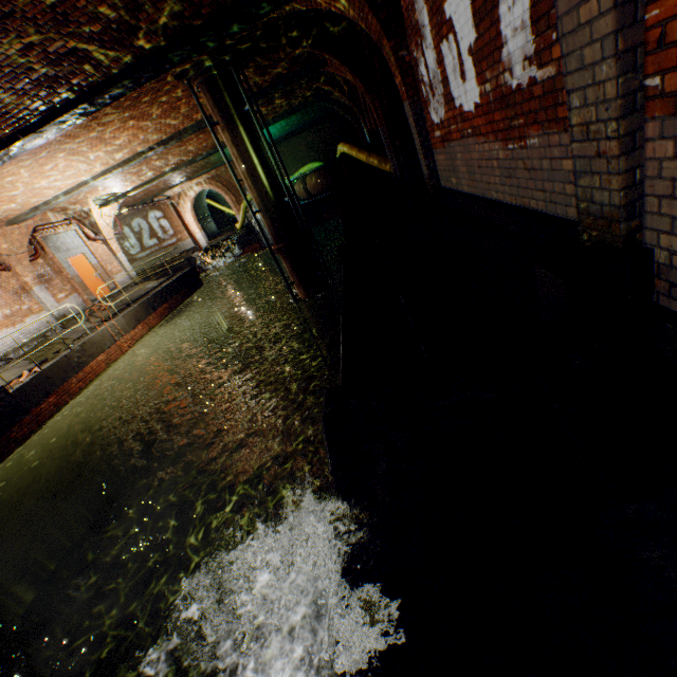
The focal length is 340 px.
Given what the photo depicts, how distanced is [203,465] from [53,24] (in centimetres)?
1143

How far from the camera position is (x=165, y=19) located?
504 centimetres

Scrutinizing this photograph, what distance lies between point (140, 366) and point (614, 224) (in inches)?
607

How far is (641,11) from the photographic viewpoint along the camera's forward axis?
60.9 inches

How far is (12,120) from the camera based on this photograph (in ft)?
19.0

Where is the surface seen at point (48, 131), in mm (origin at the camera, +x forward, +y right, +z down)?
(6258, -5368, -3823)

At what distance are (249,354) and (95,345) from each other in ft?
25.1

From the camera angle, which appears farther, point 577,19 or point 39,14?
point 39,14

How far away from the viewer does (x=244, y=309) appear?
2597 cm

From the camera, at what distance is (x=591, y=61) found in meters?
1.77

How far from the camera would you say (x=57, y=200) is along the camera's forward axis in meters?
11.3

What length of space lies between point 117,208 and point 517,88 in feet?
66.4

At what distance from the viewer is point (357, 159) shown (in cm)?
1391

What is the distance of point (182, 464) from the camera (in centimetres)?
1211

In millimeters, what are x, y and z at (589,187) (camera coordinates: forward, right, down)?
(2127, 1579, -947)

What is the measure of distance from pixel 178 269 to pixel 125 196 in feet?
31.8

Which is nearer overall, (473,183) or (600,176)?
(600,176)

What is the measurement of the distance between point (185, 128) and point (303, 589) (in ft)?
41.7

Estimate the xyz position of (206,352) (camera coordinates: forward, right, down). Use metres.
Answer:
(18.67, -7.26, 0.79)

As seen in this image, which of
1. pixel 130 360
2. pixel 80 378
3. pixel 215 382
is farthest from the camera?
pixel 215 382

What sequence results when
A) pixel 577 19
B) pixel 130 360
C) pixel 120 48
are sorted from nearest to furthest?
pixel 577 19 < pixel 120 48 < pixel 130 360

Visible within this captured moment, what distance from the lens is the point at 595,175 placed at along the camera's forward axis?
6.70ft
